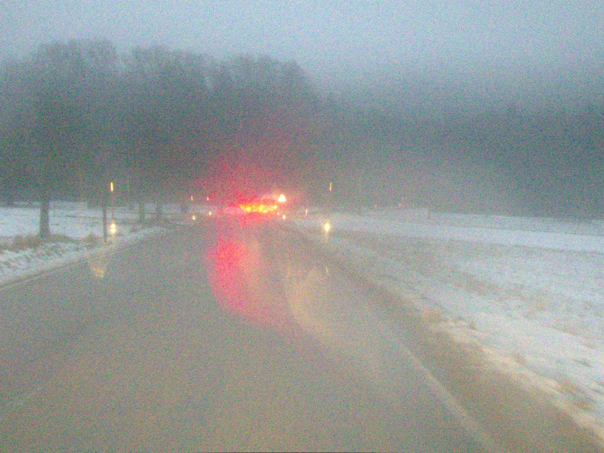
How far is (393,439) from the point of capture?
8434mm

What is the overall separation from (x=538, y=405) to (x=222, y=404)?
7.88ft

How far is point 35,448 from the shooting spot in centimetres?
822

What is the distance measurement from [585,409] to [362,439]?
1937 millimetres

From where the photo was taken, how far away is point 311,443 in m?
8.31

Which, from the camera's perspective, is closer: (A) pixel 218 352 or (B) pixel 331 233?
(A) pixel 218 352

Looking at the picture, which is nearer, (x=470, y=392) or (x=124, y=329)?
(x=470, y=392)

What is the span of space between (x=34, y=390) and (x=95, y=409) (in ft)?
3.70

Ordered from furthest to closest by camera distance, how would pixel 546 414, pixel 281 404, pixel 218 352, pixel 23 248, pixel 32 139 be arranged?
pixel 32 139, pixel 23 248, pixel 218 352, pixel 281 404, pixel 546 414

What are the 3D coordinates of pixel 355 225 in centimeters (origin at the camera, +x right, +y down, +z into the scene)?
(199, -3, 4847)

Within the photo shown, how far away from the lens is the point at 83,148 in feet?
178

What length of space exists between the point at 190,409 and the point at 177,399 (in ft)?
2.22

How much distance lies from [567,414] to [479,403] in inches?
39.0

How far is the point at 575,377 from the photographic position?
12419mm

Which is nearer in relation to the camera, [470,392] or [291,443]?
[291,443]

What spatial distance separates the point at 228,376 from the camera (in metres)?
11.2

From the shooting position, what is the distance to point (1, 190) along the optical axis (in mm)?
28173

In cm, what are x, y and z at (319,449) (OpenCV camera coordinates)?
(11, 142, 830)

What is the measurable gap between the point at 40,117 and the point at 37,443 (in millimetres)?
45532

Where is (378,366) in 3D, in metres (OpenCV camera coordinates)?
(0.72, 1.30, 12.06)

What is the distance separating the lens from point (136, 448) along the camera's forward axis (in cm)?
817

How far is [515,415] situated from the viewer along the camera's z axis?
31.3 ft

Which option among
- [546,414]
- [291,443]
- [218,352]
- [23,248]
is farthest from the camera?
[23,248]
